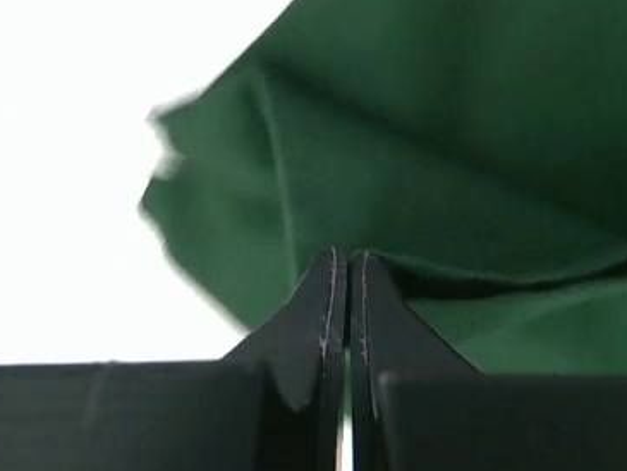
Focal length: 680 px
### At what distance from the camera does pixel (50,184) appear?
0.268 meters.

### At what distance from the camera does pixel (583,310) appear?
0.194 meters.

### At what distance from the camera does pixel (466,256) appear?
0.185 meters.

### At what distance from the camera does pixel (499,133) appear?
0.192 meters.

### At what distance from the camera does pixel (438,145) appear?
0.197 meters.

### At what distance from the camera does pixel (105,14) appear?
0.238 meters.

